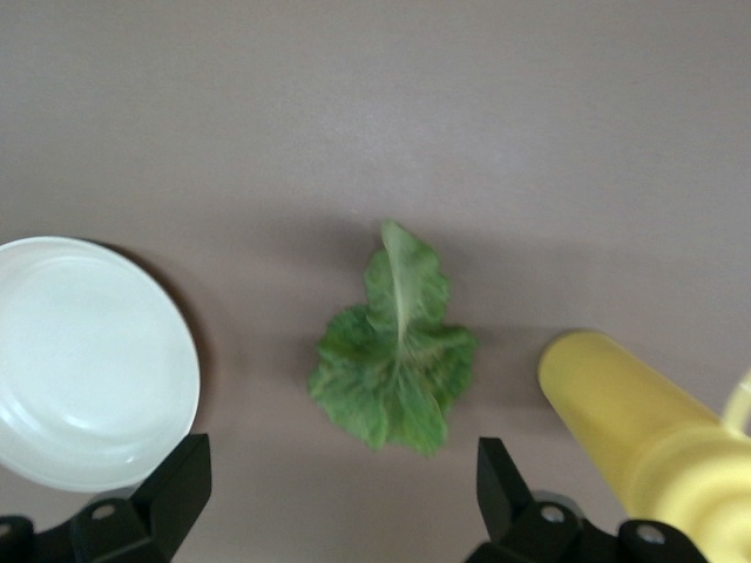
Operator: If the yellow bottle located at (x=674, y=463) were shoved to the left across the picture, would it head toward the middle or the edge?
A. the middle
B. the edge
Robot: A
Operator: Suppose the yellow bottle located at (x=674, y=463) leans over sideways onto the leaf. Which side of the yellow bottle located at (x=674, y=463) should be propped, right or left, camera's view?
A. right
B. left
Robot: B
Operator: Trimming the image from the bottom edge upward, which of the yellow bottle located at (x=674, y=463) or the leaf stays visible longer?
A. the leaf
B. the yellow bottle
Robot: A
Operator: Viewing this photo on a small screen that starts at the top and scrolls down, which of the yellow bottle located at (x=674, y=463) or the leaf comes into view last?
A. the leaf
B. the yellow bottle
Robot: B
